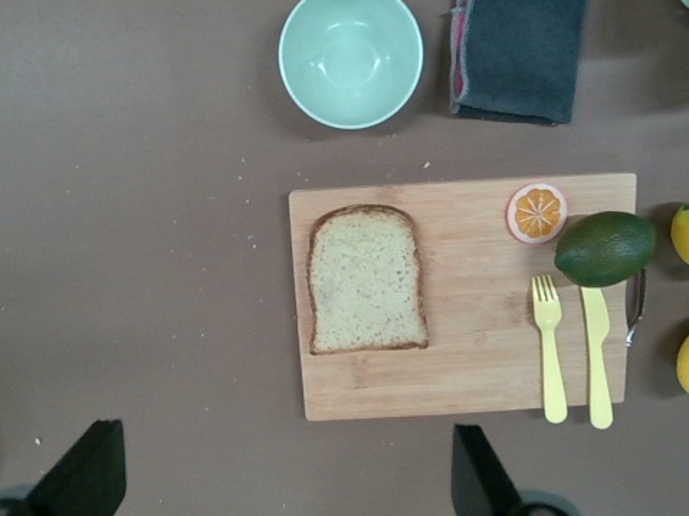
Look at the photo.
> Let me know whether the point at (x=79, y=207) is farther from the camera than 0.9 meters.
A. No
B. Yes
A. No
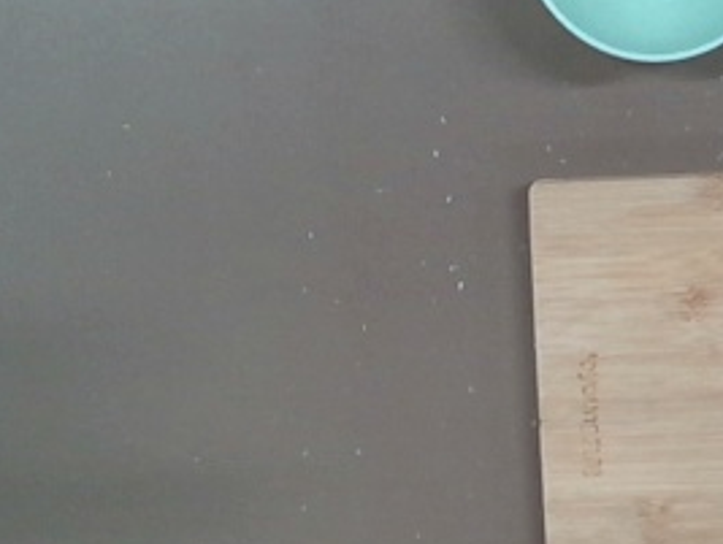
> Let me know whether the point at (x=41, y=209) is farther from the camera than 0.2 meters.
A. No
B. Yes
B. Yes
